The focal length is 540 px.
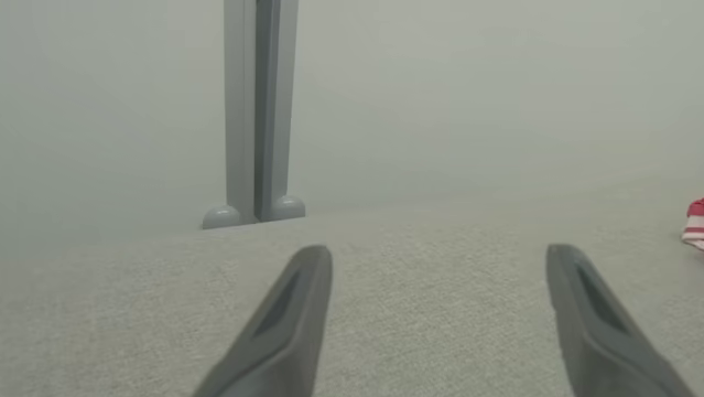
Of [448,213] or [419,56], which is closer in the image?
[448,213]

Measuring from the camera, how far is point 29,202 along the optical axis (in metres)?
0.53

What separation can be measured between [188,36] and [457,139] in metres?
0.34

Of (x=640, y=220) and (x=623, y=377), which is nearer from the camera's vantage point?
(x=623, y=377)

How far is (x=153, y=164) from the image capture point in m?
0.56

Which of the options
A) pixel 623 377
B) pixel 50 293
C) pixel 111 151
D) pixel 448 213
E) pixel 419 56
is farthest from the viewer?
pixel 419 56

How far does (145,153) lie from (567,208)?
0.39 m

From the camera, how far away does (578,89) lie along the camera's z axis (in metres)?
0.75

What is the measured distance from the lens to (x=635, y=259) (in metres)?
0.31

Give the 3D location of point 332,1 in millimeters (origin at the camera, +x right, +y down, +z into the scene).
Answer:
(-18, -199, 569)

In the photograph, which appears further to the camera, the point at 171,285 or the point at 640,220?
the point at 640,220

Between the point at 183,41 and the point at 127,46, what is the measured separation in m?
0.05

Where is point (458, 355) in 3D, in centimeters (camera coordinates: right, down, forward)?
(4.4, 6.6, 22.0)

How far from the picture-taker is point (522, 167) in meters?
0.78

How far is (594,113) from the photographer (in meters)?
0.78

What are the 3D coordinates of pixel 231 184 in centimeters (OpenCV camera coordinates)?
(-12.5, -1.4, 61.0)

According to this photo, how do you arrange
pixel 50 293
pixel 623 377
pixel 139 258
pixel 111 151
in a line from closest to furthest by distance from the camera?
pixel 623 377 < pixel 50 293 < pixel 139 258 < pixel 111 151

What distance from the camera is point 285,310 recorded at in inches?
3.42

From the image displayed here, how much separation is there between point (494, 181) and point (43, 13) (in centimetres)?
54.1

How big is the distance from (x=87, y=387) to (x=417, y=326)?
12.4cm

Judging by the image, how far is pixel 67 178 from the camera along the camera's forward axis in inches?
21.06

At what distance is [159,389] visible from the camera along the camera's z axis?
19.7 cm

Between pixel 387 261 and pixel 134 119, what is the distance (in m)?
0.34
